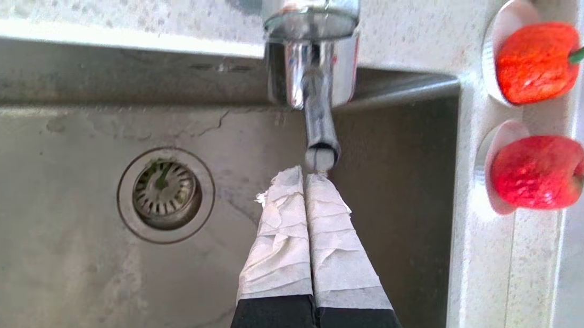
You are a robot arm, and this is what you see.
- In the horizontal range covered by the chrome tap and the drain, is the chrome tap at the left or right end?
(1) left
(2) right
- 2
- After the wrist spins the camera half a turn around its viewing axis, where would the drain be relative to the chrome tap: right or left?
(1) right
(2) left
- 1
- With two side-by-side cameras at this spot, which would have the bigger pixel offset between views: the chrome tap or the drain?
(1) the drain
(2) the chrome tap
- 2
